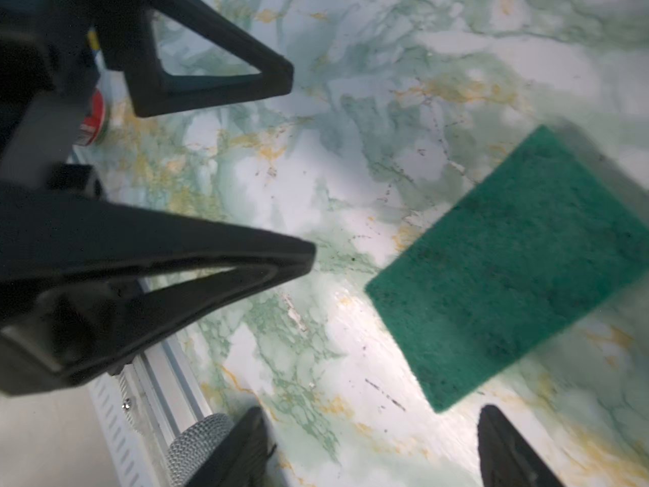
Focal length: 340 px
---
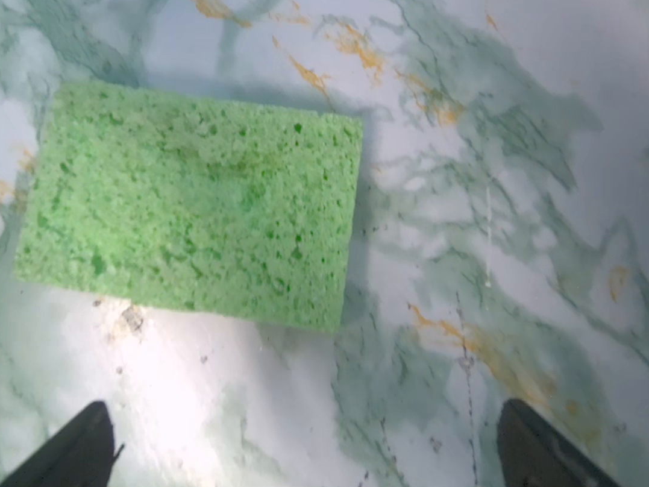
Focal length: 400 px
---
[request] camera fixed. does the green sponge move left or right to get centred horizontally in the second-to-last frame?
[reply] Left
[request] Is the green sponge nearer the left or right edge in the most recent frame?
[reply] Left
